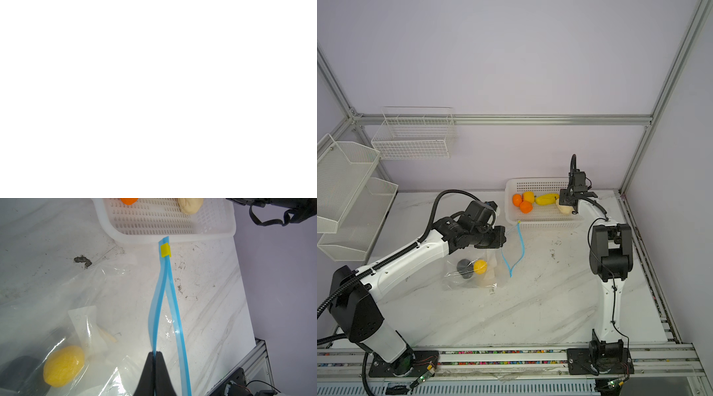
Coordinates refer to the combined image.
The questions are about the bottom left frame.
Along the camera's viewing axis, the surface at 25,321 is 0.191 m out.
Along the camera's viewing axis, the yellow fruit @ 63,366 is 0.183 m out.
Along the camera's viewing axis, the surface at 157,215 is 0.314 m out.
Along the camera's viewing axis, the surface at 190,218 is 0.374 m out.
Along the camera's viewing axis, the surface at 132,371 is 0.263 m out.
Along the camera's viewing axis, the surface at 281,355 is 0.501 m out.
